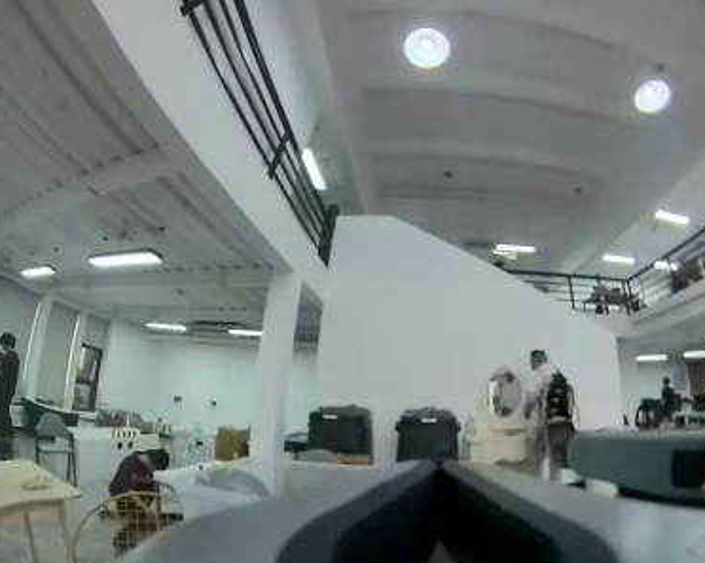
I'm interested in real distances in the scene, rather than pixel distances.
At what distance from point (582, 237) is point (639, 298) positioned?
106.46 inches

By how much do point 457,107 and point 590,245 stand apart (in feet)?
17.45

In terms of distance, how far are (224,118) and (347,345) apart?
2582 millimetres

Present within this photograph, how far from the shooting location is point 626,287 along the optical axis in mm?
4400

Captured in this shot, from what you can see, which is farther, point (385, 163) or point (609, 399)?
point (385, 163)

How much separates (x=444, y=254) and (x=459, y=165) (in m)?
3.39

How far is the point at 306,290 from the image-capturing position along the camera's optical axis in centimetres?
341.0

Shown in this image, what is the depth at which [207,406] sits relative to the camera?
5.98 meters

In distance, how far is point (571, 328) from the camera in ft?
9.64

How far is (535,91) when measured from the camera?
404.6cm

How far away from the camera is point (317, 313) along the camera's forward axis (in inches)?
194.87

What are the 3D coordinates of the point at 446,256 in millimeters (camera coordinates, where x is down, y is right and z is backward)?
(-349, 1220, -3647)

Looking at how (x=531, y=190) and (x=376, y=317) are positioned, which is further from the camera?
(x=531, y=190)

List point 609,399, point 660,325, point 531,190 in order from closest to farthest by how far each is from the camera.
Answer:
1. point 609,399
2. point 660,325
3. point 531,190

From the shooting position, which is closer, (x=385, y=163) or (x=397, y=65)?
(x=397, y=65)

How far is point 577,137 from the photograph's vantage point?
14.584 ft

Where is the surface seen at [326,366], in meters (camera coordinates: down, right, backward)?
(1.009, -0.329, -3.382)

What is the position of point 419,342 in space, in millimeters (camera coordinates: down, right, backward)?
(717, 784, -3269)

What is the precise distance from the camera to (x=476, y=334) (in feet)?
10.41

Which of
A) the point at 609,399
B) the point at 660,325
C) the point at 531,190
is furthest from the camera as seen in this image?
the point at 531,190

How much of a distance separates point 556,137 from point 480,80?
201.5cm

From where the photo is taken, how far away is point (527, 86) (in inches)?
157.99

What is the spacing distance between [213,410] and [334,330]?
4334mm
